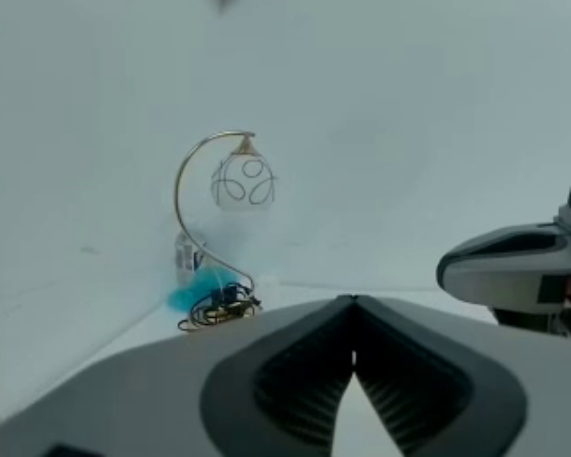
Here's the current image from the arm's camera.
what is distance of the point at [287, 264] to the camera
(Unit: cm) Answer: Looks like 78.7 cm.
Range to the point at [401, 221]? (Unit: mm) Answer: The depth is 689 mm.
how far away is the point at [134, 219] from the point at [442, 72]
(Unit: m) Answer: 0.844 m
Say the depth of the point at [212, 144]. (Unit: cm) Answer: Close to 76.5 cm.
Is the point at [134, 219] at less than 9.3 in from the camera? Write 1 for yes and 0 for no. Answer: 0
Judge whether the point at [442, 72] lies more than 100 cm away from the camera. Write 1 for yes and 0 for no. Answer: 0
